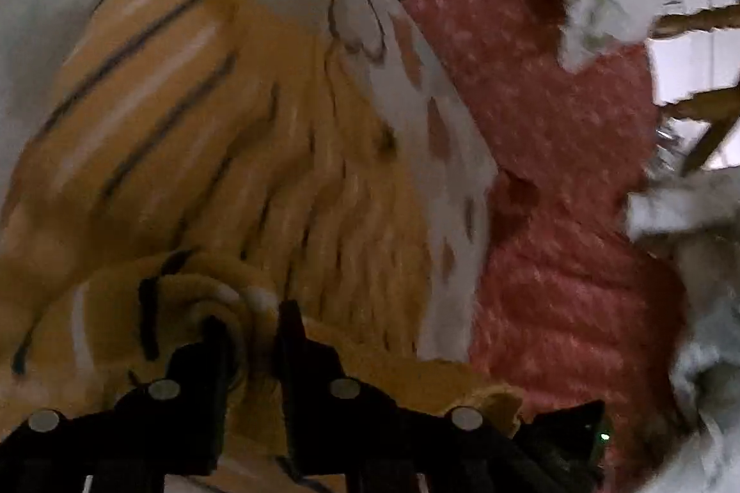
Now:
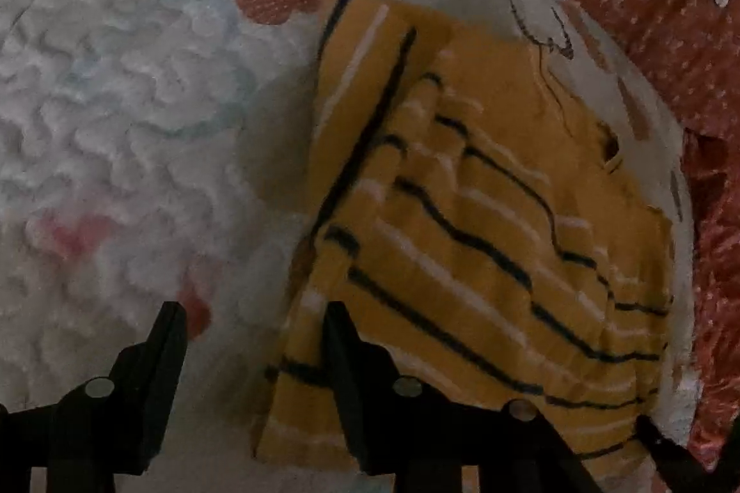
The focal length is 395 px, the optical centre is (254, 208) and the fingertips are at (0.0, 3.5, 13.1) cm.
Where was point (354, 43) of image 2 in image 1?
out of view
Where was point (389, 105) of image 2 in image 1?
[130, 54]
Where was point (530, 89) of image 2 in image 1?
[305, 72]
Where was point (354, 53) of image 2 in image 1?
[131, 1]
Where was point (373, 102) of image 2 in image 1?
[118, 47]
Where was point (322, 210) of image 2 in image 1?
[43, 127]
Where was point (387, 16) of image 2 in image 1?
out of view
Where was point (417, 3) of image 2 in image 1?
out of view
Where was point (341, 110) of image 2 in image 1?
[90, 48]
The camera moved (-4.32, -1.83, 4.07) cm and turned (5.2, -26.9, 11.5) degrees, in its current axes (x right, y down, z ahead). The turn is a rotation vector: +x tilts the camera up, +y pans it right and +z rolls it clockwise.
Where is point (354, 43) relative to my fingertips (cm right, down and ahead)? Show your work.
In image 1: out of view, so can't triangulate
Depth ≈ 18.3 cm
Right of the camera ≈ 5.1 cm
Down from the camera ≈ -8.3 cm
From the fingertips = (right, down, depth) - fingertips = (5.1, -8.3, 18.3) - (0.0, 3.5, 13.1) = (5.1, -11.8, 5.2) cm
Between the fingers? no
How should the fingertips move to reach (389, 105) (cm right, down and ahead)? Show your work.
In image 1: (130, 54)
Lens distortion: too large to triangulate
Depth ≈ 17.6 cm
Right of the camera ≈ 6.4 cm
Down from the camera ≈ -4.9 cm
From the fingertips = (right, down, depth) - fingertips = (6.4, -4.9, 17.6) - (0.0, 3.5, 13.1) = (6.4, -8.4, 4.5) cm
Between the fingers? no
